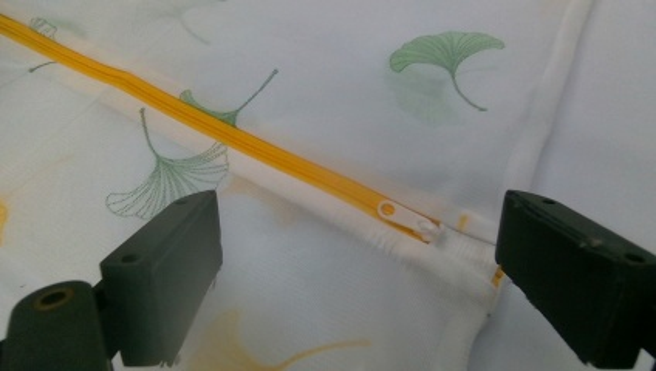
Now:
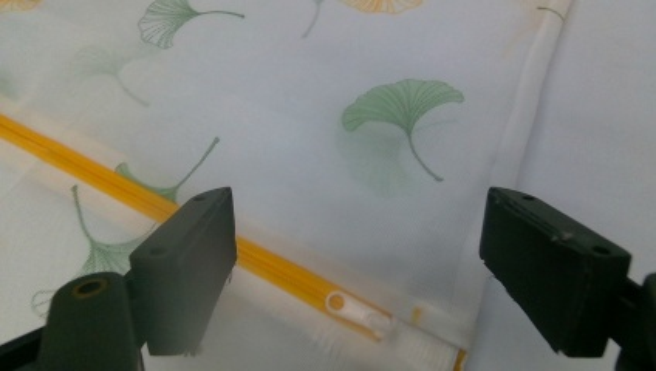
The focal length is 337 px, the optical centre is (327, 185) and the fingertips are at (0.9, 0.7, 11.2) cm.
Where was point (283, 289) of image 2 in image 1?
[338, 198]
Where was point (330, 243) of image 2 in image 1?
[380, 161]
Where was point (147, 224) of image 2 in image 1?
[208, 143]
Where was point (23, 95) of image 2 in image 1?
[93, 35]
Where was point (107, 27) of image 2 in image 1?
out of view
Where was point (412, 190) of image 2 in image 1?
[457, 119]
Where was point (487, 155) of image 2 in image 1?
[528, 89]
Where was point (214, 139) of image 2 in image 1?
[273, 71]
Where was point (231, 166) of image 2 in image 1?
[287, 94]
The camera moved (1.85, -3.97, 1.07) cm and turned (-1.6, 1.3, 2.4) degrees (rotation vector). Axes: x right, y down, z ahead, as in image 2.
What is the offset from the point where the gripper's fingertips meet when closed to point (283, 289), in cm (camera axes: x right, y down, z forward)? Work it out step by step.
Match in image 1: (338, 198)
Lens distortion: small
With the camera's turn undone = (338, 198) rotated by (1.6, -1.3, -2.4) degrees = (331, 188)
Disparity in y = 188 - 289 = -101 px
Pixels from centre = 188 - 185 = 3 px
Depth = (focal length * move down - pixels from centre * move ahead) / disparity = (337 * (-3.97) - 3 * 1.07) / (-101) = (-1337.89 - 3.21) / (-101) = -1341.1 / (-101) = 13.3 cm
Right of the camera = (x - centre x) * depth / focal length = (283 - 327) * 13.3 / 337 = -1.7 cm
Down from the camera = (y - centre y) * depth / focal length = (289 - 185) * 13.3 / 337 = 4.1 cm
From the fingertips = (right, down, depth) - fingertips = (-1.7, 4.1, 13.3) - (0.9, 0.7, 11.2) = (-2.6, 3.4, 2.1) cm
Between the fingers? no
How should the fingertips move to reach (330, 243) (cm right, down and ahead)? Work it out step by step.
Match in image 1: (380, 161)
Lens distortion: small
With the camera's turn undone = (380, 161) rotated by (1.6, -1.3, -2.4) degrees = (371, 150)
Disparity in y = 150 - 243 = -93 px
Pixels from centre = 150 - 185 = -35 px
Depth = (focal length * move down - pixels from centre * move ahead) / disparity = (337 * (-3.97) - (-35) * 1.07) / (-93) = (-1337.89 - (-37.45)) / (-93) = -1300.44 / (-93) = 14.0 cm
Right of the camera = (x - centre x) * depth / focal length = (330 - 327) * 14.0 / 337 = 0.1 cm
Down from the camera = (y - centre y) * depth / focal length = (243 - 185) * 14.0 / 337 = 2.4 cm
From the fingertips = (right, down, depth) - fingertips = (0.1, 2.4, 14.0) - (0.9, 0.7, 11.2) = (-0.8, 1.7, 2.8) cm
Between the fingers? no
